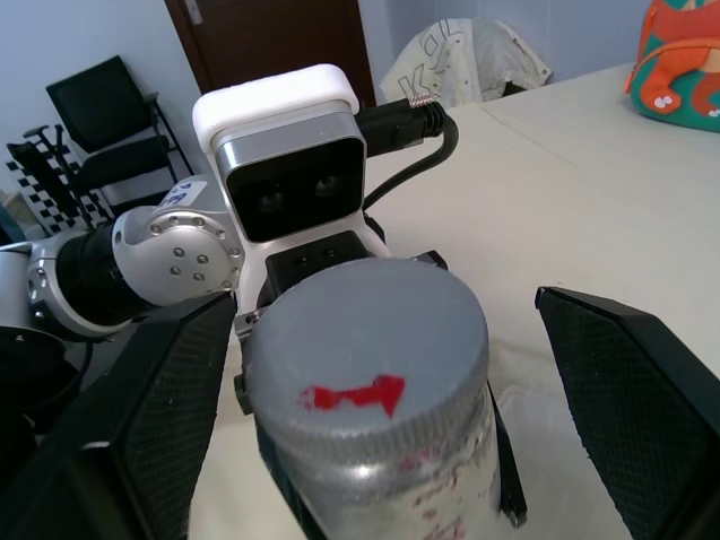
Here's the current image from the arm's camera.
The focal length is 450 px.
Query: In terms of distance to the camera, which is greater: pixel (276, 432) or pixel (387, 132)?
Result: pixel (387, 132)
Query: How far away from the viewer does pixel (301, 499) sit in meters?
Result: 0.091
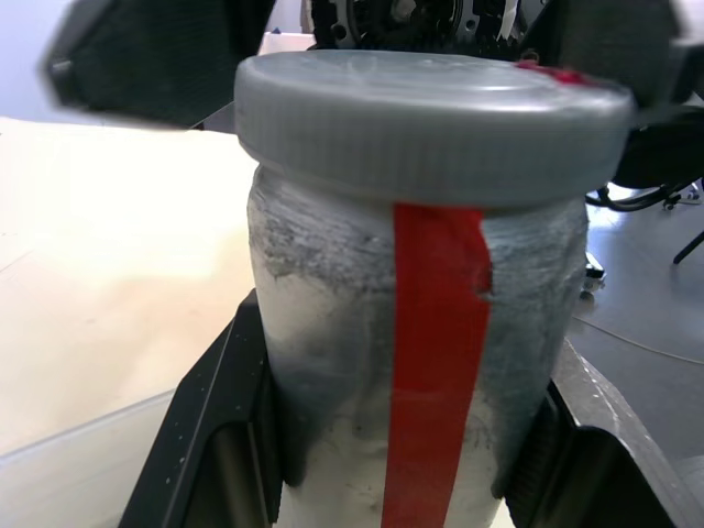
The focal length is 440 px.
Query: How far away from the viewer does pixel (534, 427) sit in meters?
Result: 0.063
